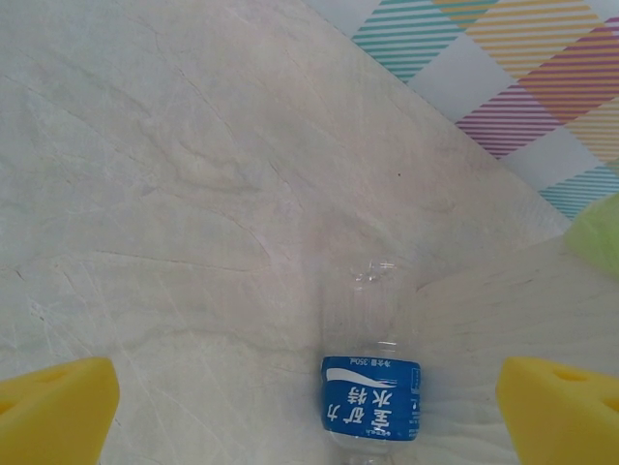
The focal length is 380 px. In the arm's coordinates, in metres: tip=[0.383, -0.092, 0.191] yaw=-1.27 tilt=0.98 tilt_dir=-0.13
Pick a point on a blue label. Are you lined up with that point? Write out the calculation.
Blue label: pixel (372, 397)
Where the gripper would land if lowered straight down: (156, 388)
Error right in the image ≈ 0.116 m
Error up in the image ≈ -0.005 m
Image right, in the arm's axes = (cos(yaw), sin(yaw)) = (cos(-1.27), sin(-1.27)) = (0.296, -0.955)
Image up, in the arm's axes = (-sin(yaw), cos(yaw)) = (0.955, 0.296)
Move = error right × image right + error up × image up = 0.116 × (0.296, -0.955) + (-0.005) × (0.955, 0.296) = (0.030, -0.112) m
Goal = tip + move = (0.383, -0.092) + (0.030, -0.112) = (0.413, -0.204) m
Length of the move = √(0.030² + (-0.112)²) = 0.116 m
Lined up (within 0.02 m)? 0.116 ≥ 0.02, so no
